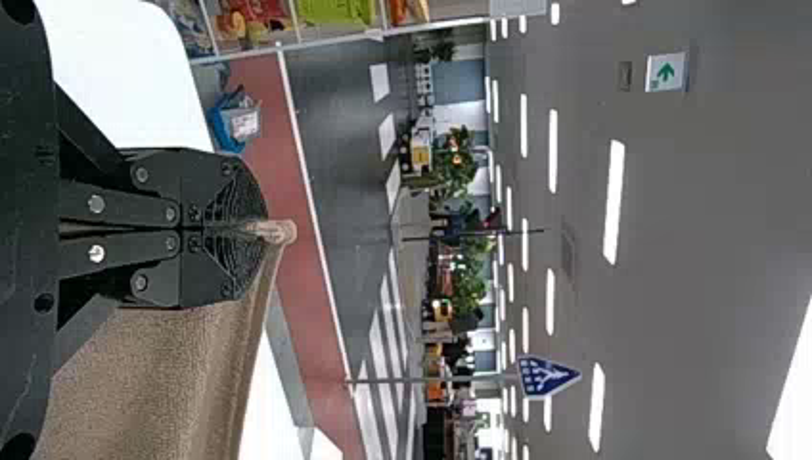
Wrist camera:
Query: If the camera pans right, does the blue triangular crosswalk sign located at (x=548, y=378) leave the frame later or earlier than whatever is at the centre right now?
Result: later
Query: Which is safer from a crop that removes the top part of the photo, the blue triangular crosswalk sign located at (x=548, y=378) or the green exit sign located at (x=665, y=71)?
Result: the blue triangular crosswalk sign
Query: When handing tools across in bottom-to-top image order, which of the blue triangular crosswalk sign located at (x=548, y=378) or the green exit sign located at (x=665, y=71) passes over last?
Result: the green exit sign
